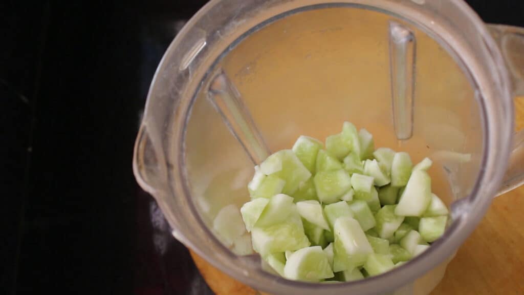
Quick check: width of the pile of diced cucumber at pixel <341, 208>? ~9.9 cm
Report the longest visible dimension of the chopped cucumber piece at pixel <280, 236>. ~2.5 cm
